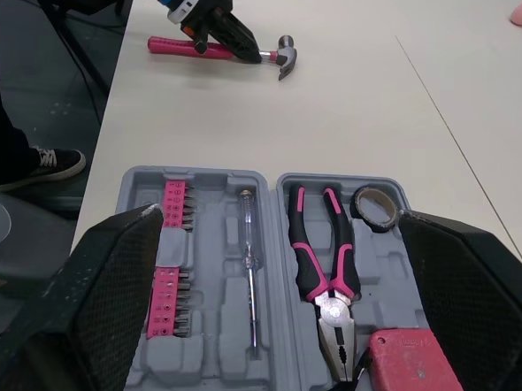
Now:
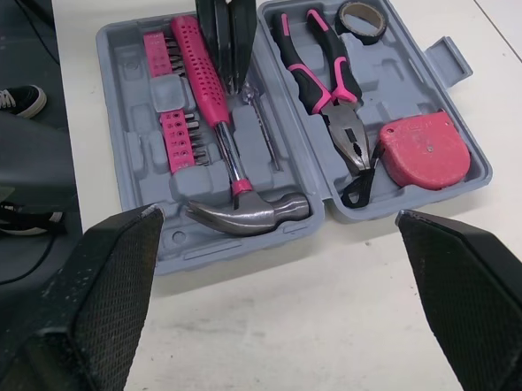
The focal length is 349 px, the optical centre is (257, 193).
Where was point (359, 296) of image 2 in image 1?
out of view
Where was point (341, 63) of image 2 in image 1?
[346, 251]
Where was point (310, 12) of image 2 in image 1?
[327, 191]
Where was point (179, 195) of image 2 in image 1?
[146, 366]
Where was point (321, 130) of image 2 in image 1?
[310, 322]
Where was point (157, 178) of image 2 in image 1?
hidden
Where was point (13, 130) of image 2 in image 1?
[28, 223]
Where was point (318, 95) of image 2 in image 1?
[315, 283]
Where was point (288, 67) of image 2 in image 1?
[293, 244]
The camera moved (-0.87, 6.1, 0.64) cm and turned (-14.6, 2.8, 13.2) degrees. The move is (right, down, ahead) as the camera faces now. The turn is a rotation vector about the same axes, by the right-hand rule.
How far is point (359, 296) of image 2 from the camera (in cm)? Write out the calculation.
Same point in image 1: out of view, so can't triangulate
Depth by eye ≈ 21.4 cm
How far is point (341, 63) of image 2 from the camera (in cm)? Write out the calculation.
Same point in image 1: (346, 251)
Lens distortion: small
With the camera's turn undone = (346, 251) rotated by (14.6, -2.8, -13.2) degrees = (328, 142)
Shift in y = 142 - 63 = 79 px
Pixels from centre = 142 - 193 = -51 px
Depth = (focal length * move down - pixels from centre * move ahead) / shift = (349 * 6.1 - (-51) * 0.64) / 79 = (2128.9 - (-32.64)) / 79 = 2161.54 / 79 = 27.4 cm
